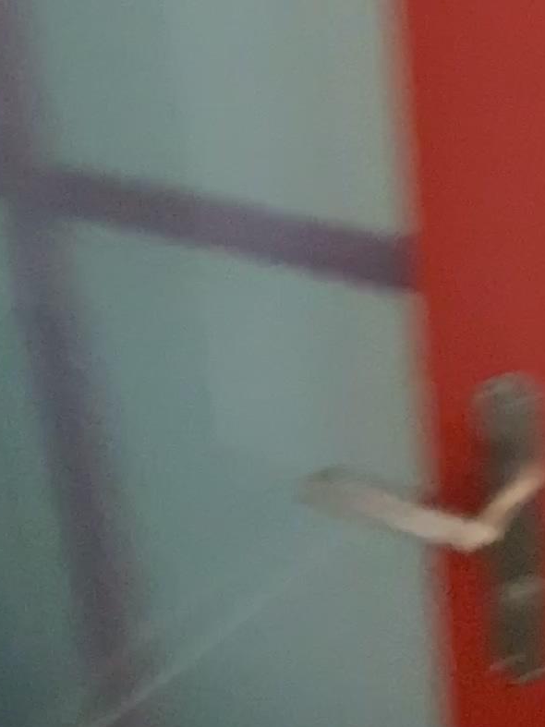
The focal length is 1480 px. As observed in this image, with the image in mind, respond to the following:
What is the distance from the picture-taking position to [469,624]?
1.00 metres

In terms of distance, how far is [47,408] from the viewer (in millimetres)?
1216

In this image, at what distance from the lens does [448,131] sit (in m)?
0.79

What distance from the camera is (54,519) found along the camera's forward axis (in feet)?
4.24

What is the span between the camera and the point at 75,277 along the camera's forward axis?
1.19 m

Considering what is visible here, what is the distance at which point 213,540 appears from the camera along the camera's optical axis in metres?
1.22

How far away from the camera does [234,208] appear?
3.30 ft

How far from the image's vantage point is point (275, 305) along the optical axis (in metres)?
1.13

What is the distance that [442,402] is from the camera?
2.92 ft

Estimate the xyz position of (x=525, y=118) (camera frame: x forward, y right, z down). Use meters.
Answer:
(0.78, 0.13, -0.13)
